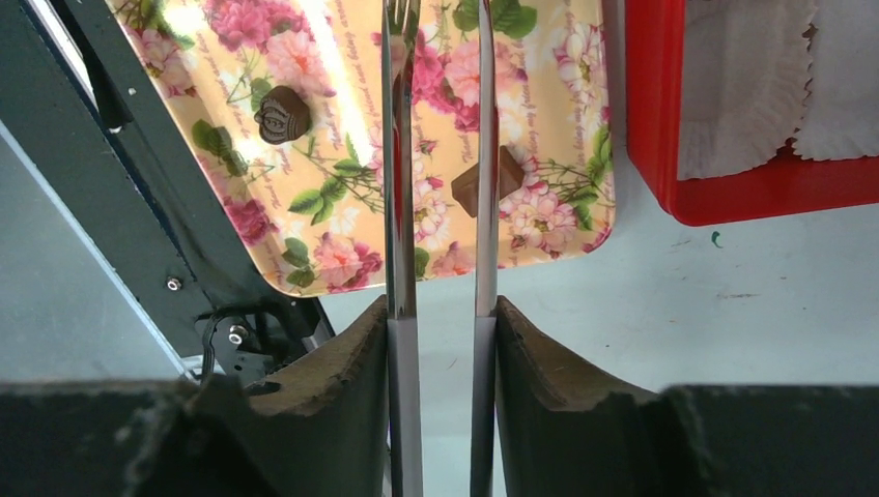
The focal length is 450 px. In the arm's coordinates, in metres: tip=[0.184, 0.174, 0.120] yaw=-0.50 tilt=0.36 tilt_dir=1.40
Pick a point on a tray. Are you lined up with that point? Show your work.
Tray: pixel (343, 186)
Where the gripper would land: (465, 187)
Gap right in the picture: about -0.070 m
Gap up in the picture: about -0.009 m
Picture right, in the arm's axes = (cos(yaw), sin(yaw)) = (cos(-0.50), sin(-0.50)) = (0.878, -0.479)
Picture up, in the arm's axes = (-sin(yaw), cos(yaw)) = (0.479, 0.878)
Move = gap right * picture right + gap up * picture up = -0.070 * (0.878, -0.479) + (-0.009) * (0.479, 0.878) = (-0.066, 0.026) m
Target = tip + move = (0.184, 0.174) + (-0.066, 0.026) = (0.118, 0.200) m
Distance to move = sqrt((-0.066)^2 + 0.026^2) = 0.071 m
Lined up (within 0.02 m)? 0.071 >= 0.02, so no
